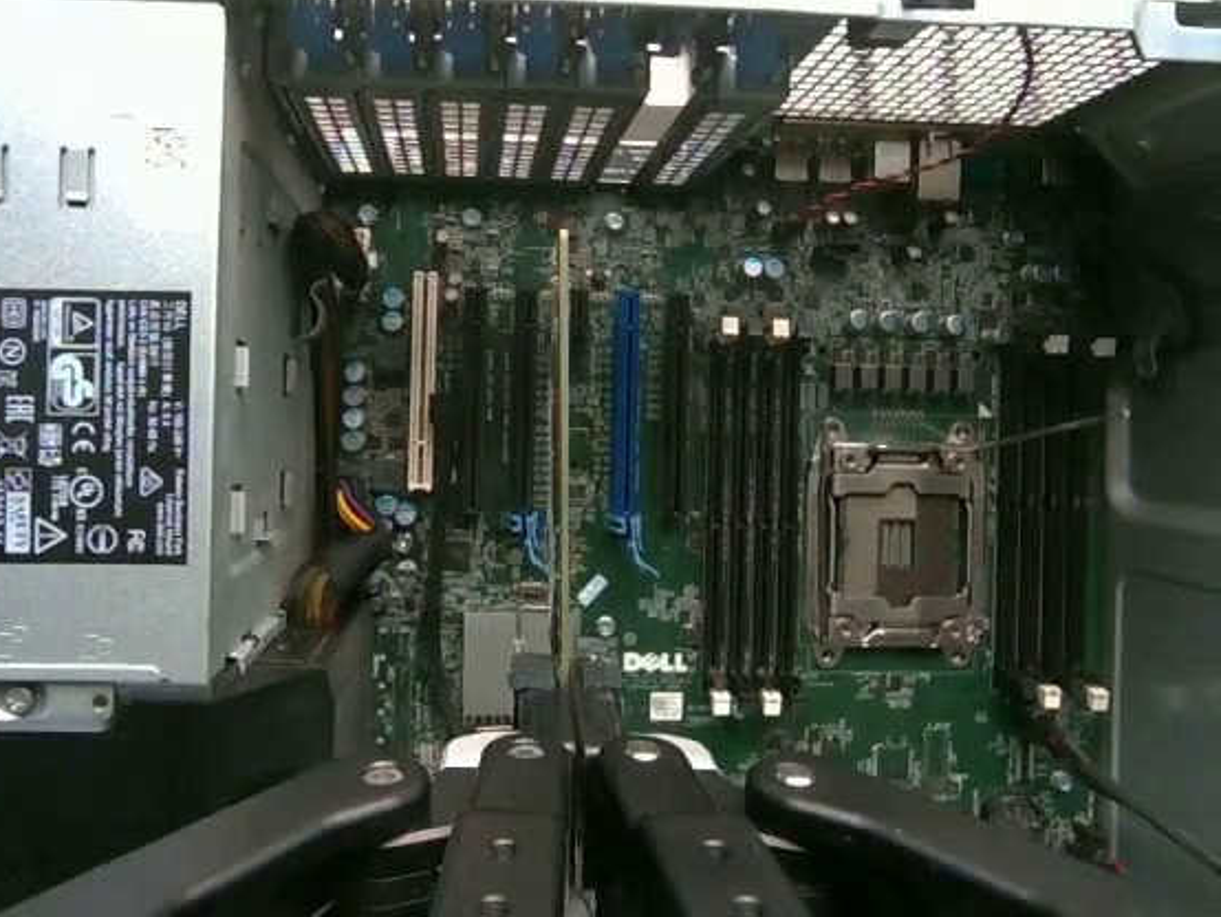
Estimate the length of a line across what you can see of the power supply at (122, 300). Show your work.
True size ≈ 16.1 cm
Opposite edges: (113, 683), (130, 2)
Size in the image = sqrt((130 - 113)^2 + (683 - 2)^2) = 681 px
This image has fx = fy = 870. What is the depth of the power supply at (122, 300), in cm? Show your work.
Depth = focal length * true size / size in the image = 870 * 16.1 / 681 = 20.6 cm
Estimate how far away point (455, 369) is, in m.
0.353
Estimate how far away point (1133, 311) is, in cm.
35.5
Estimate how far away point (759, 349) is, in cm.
35.5
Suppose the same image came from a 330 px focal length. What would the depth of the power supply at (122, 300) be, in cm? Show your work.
Depth = focal length * true size / size in the image = 330 * 16.1 / 681 = 7.8 cm
